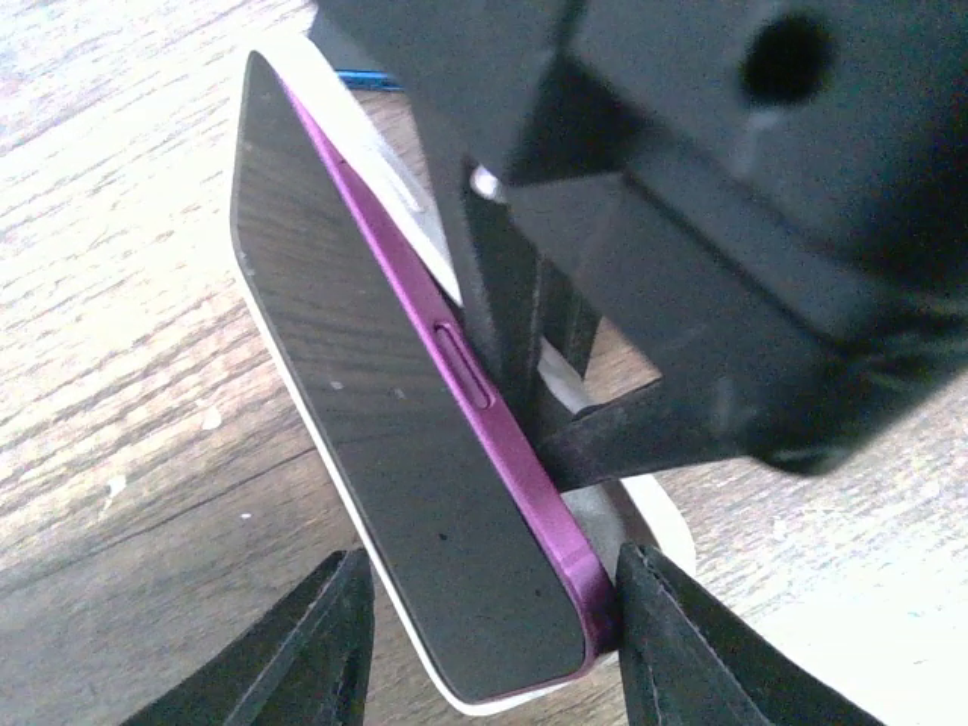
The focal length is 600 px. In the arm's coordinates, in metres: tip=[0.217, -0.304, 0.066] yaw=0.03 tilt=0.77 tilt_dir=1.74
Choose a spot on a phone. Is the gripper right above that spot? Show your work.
Phone: pixel (499, 586)
Where the gripper would land: (497, 583)
Error right in the image ≈ 0.000 m
Error up in the image ≈ -0.001 m
Image right, in the arm's axes = (cos(yaw), sin(yaw)) = (cos(0.03), sin(0.03)) = (1.000, 0.030)
Image up, in the arm's axes = (-sin(yaw), cos(yaw)) = (-0.030, 1.000)
Move = error right * image right + error up * image up = 0.000 * (1.000, 0.030) + (-0.001) * (-0.030, 1.000) = (0.000, -0.001) m
Goal = tip + move = (0.217, -0.304) + (0.000, -0.001) = (0.217, -0.305) m
Length of the move = sqrt(0.000^2 + (-0.001)^2) = 0.001 m
Lined up (within 0.02 m)? 0.001 < 0.02, so yes
